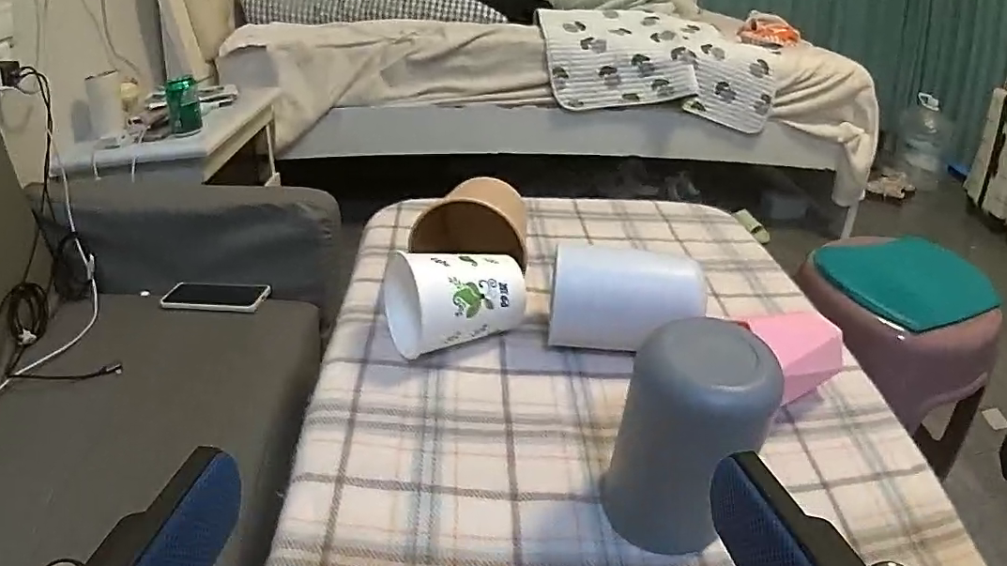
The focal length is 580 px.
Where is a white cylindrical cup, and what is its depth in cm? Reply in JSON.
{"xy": [439, 298], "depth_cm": 35.6}
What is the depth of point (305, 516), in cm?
27.3
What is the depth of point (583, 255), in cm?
36.9
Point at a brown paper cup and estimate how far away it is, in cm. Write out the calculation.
Position in the image: (481, 218)
Endpoints: (425, 210), (526, 227)
Apparent span = √((526 − 425)² + (227 − 210)²) = 102 px
True span ≈ 7.5 cm
Distance from the camera = focal length × true span / apparent span = 580 × 7.5 / 102 = 42.6 cm
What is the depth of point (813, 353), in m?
0.313
